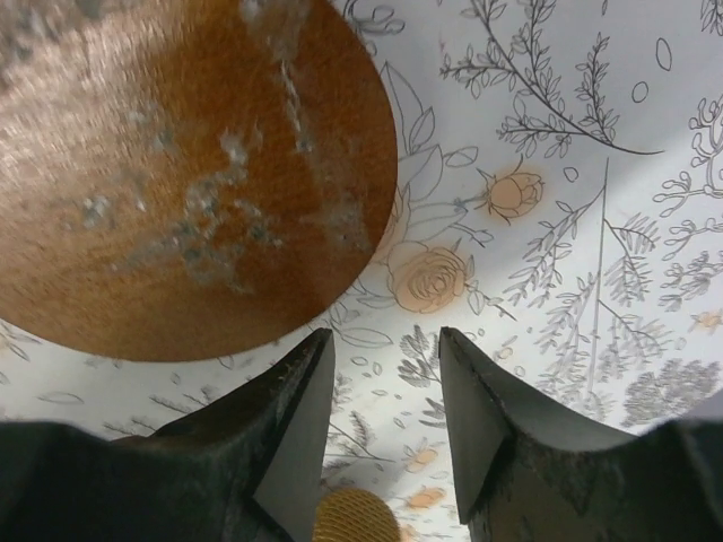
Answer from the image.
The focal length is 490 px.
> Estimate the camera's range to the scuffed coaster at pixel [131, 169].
11.1 cm
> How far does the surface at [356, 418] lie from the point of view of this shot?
19.9 cm
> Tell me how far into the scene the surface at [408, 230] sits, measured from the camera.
15.2 cm
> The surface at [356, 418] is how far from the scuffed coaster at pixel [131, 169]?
13.0 cm
